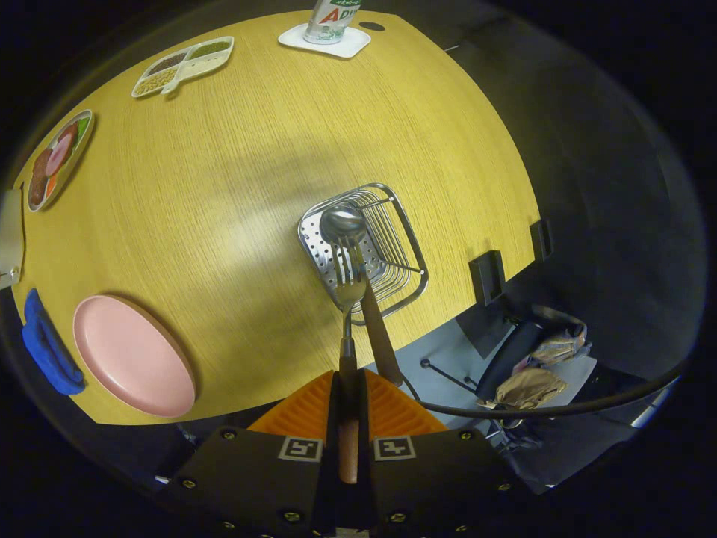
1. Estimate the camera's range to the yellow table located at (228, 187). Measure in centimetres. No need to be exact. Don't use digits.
Twenty-three centimetres
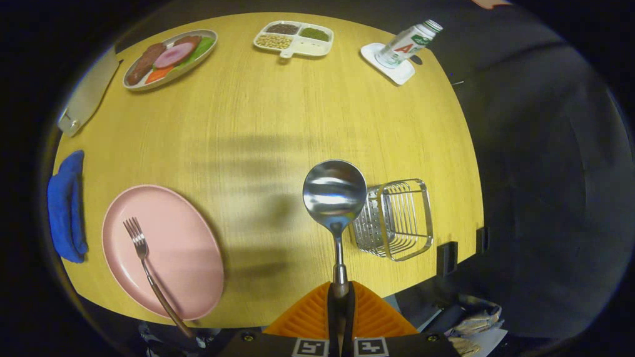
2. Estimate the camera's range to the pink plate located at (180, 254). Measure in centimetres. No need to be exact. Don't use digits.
Twenty-one centimetres
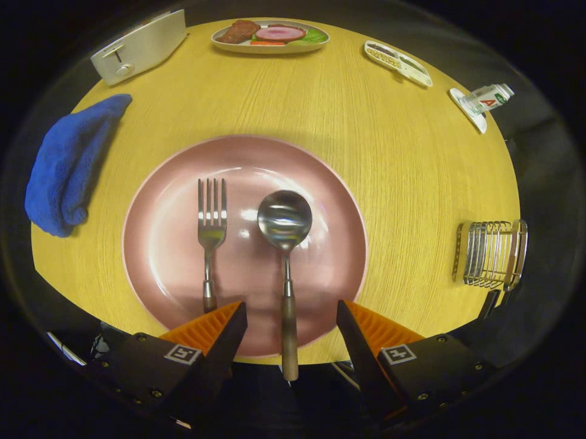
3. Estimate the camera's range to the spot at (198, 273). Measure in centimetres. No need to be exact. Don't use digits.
Fifteen centimetres
